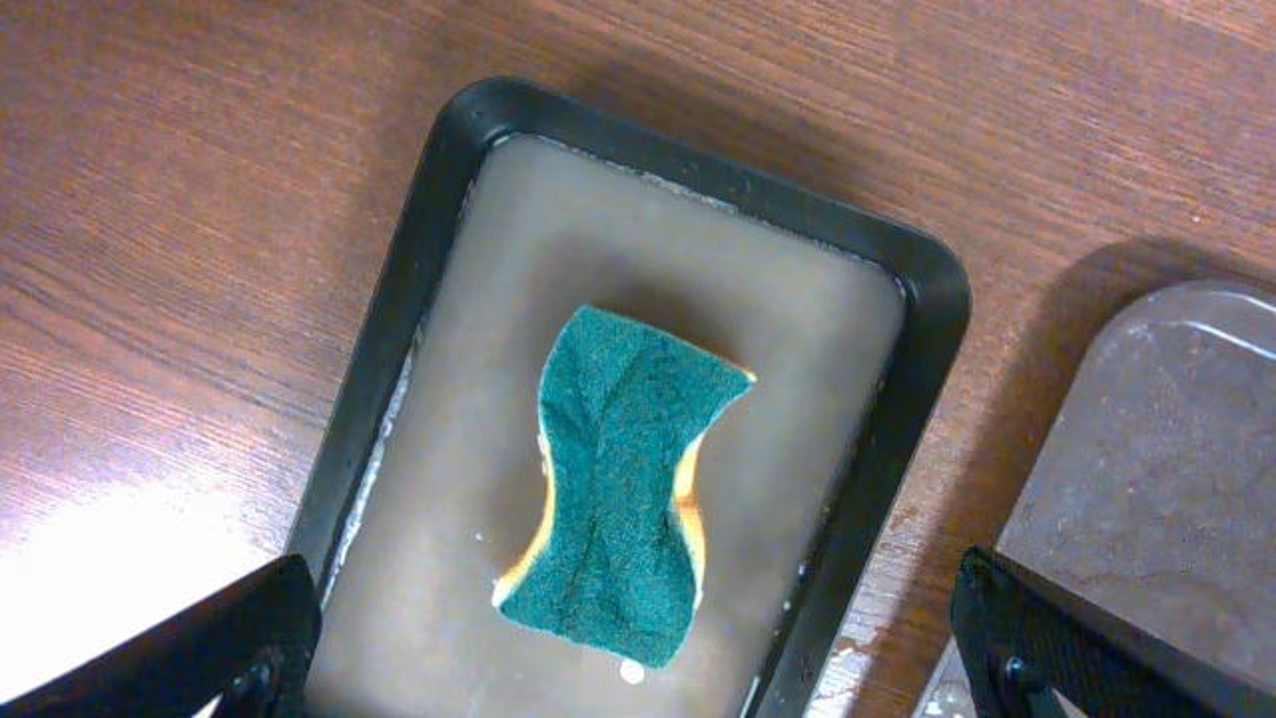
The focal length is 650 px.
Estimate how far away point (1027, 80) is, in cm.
25.0
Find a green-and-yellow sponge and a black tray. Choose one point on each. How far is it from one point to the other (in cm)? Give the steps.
Green-and-yellow sponge: pixel (601, 587), depth ~ 22.8 cm
Black tray: pixel (503, 108), depth ~ 22.4 cm
Difference across the image ~ 17.0 cm
Depth difference = 22.8 - 22.4 = 0.4 cm
Straight-line distance = sqrt(difference across the image**2 + depth difference**2) = sqrt(17.0**2 + 0.4**2) = 17.0 cm
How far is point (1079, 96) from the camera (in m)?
0.249
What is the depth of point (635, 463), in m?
0.225
